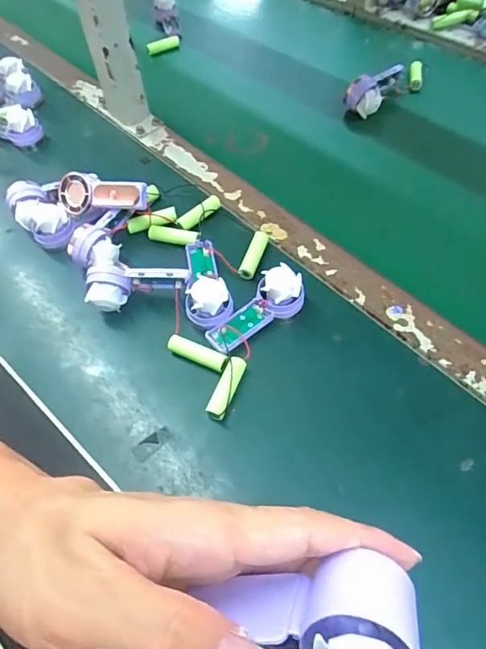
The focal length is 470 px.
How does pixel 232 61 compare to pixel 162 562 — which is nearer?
pixel 162 562

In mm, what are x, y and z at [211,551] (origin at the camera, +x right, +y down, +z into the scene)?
(-11, 81, 169)

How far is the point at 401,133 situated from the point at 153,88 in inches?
15.58

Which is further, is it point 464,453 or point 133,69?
point 133,69

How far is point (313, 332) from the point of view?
0.399 m

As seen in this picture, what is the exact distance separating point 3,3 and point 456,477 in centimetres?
150.4

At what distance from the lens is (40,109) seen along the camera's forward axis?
2.190 feet

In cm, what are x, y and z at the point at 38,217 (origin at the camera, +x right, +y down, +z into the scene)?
(-20.8, -10.8, 47.8)

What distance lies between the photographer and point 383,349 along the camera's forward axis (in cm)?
38.2

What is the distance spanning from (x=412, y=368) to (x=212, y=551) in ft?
0.829

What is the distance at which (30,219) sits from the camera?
18.61 inches

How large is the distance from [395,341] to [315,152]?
0.300m

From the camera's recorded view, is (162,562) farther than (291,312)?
No

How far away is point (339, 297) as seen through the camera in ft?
1.376

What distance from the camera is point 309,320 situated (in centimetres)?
40.6

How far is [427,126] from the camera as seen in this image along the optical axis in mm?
558

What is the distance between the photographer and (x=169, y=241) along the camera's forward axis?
0.470 metres

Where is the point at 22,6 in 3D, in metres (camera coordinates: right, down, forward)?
(-0.537, -0.774, 1.148)

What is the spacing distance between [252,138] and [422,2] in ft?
1.104

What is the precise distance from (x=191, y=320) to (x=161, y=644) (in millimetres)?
269

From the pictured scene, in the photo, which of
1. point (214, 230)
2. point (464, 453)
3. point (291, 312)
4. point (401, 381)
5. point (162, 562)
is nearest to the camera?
point (162, 562)

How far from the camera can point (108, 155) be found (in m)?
0.583

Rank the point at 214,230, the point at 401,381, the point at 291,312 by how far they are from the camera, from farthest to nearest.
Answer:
the point at 214,230
the point at 291,312
the point at 401,381
